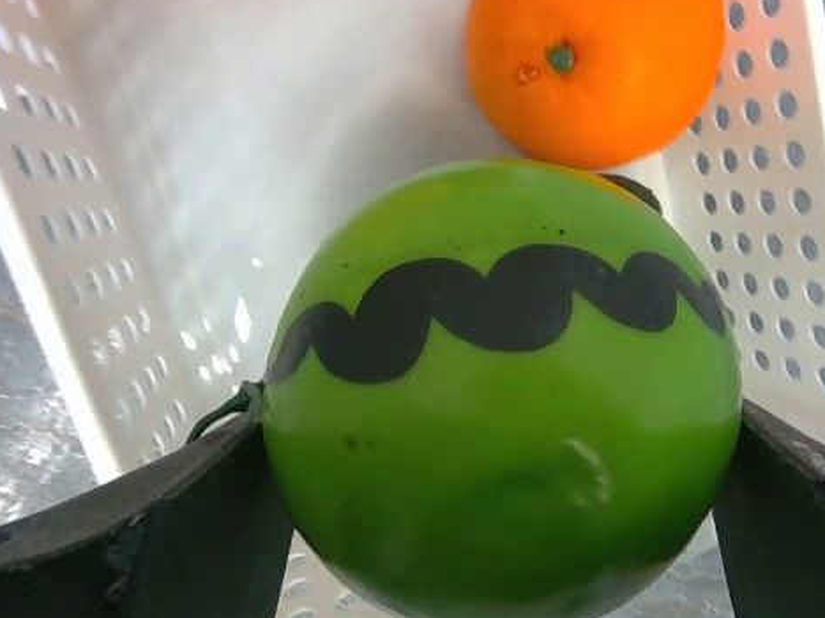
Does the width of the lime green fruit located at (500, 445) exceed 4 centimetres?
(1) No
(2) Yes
(2)
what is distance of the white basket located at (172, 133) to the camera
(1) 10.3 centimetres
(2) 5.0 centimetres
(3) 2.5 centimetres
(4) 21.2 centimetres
(4)
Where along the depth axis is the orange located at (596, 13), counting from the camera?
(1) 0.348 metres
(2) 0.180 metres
(2)
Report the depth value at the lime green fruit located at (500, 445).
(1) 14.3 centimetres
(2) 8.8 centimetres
(2)
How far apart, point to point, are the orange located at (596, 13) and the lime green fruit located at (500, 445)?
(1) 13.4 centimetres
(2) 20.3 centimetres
(1)
